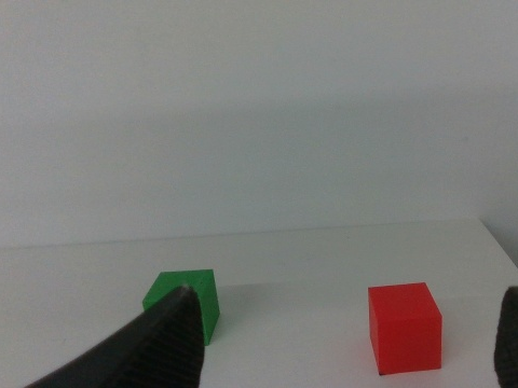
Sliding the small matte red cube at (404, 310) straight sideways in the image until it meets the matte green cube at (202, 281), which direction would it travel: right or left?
Left.

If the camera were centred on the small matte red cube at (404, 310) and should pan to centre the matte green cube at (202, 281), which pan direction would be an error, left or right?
Right.

